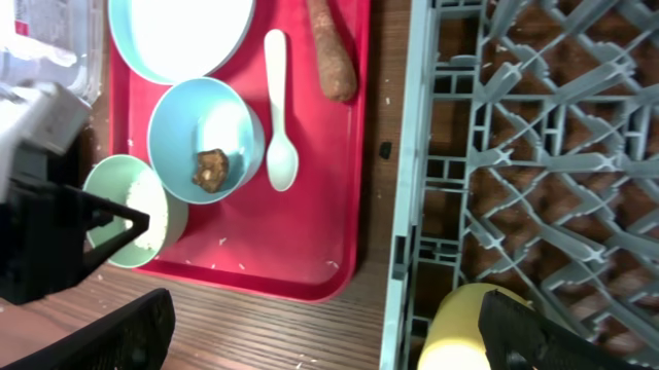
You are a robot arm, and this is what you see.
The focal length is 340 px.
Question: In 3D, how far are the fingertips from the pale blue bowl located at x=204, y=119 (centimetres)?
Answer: 30.5 centimetres

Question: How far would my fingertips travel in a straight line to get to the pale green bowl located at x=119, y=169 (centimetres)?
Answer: 35.4 centimetres

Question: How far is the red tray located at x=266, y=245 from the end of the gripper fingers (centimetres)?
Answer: 26.3 centimetres

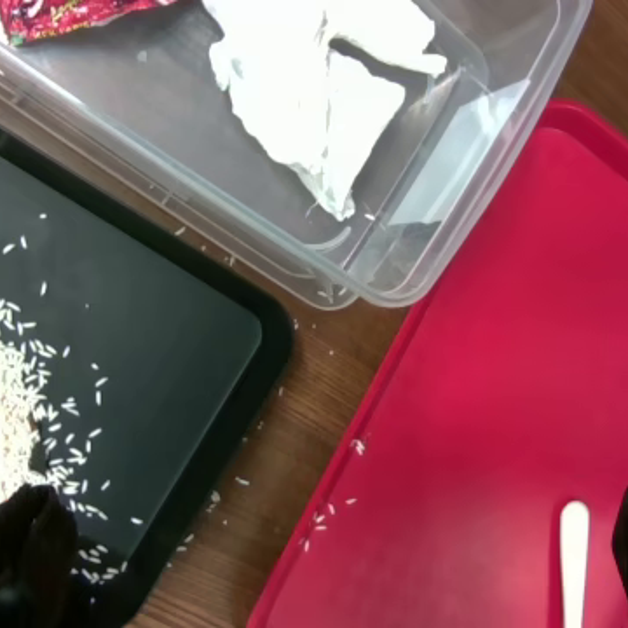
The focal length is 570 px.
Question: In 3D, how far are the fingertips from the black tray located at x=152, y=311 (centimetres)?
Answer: 23.1 centimetres

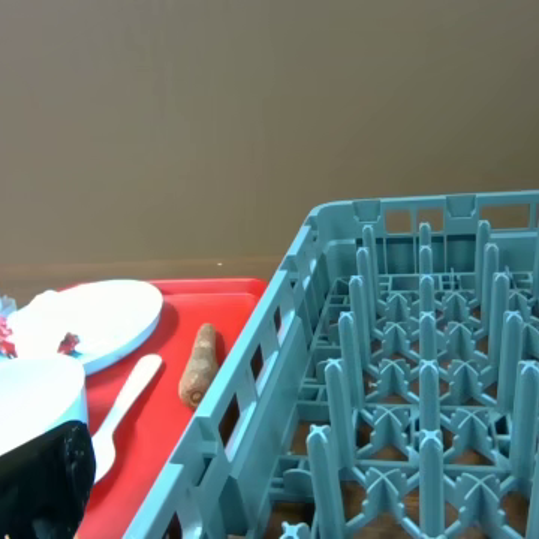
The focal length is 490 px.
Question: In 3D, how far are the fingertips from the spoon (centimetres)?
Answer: 38.4 centimetres

